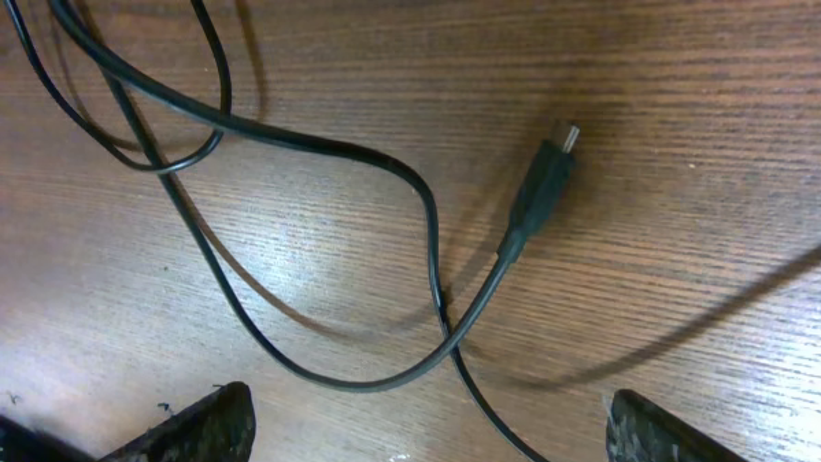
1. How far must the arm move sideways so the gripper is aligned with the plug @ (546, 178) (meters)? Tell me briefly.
Laterally, the plug @ (546, 178) lies away from the gripper tips by 0.030 m to the right.
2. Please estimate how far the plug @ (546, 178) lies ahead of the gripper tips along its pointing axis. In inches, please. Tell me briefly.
Looking down the gripper's axis, the fingertips are behind the plug @ (546, 178) by 1.7 in.
